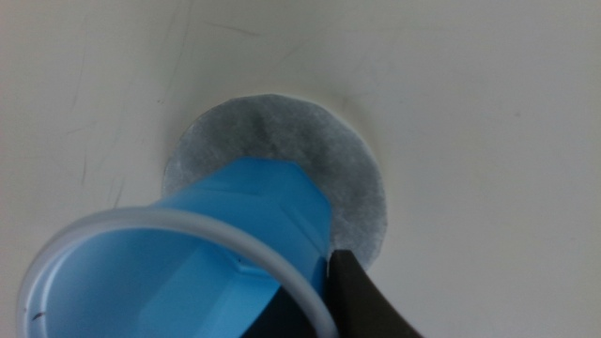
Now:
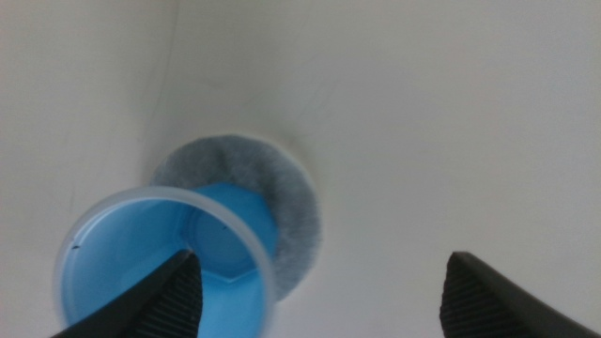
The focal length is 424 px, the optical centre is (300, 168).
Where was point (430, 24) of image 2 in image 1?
out of view
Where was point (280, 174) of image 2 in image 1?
[333, 142]
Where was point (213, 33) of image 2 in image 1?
out of view
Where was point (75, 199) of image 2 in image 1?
[89, 172]
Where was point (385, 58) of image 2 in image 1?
out of view
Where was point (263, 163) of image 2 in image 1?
[312, 129]
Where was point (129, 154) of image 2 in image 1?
[147, 118]
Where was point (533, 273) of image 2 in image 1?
out of view
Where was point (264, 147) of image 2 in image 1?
[313, 109]
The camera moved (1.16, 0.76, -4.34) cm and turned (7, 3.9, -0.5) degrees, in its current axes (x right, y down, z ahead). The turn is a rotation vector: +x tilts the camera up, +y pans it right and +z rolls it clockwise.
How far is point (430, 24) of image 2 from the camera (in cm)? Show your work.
In image 1: out of view, so can't triangulate
Depth ~ 19.4 cm
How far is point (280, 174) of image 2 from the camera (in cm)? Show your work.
In image 1: (333, 142)
Lens distortion: small
Corrected for the turn = (333, 142) rotated by (-7, -3.9, 0.5) degrees = (304, 194)
Shift in x = 304 - 280 = 24 px
Pixels from centre = 304 - 300 = 4 px
Depth = (focal length * move right - pixels from centre * move ahead) / shift = (424 * 1.16 - 4 * (-4.34)) / 24 = (491.84 - (-17.36)) / 24 = 509.2 / 24 = 21.2 cm
